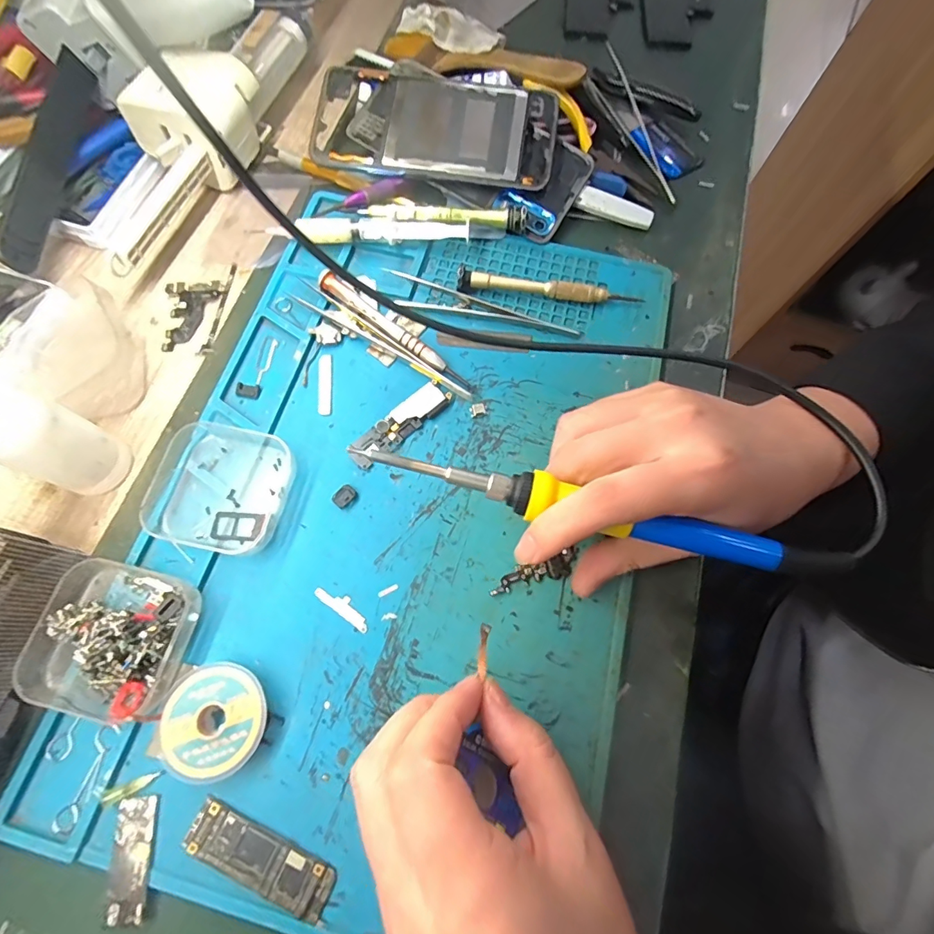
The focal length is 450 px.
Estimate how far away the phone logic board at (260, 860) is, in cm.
18.9
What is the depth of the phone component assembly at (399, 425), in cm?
25.7
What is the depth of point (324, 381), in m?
0.262
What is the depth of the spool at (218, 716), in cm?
20.2
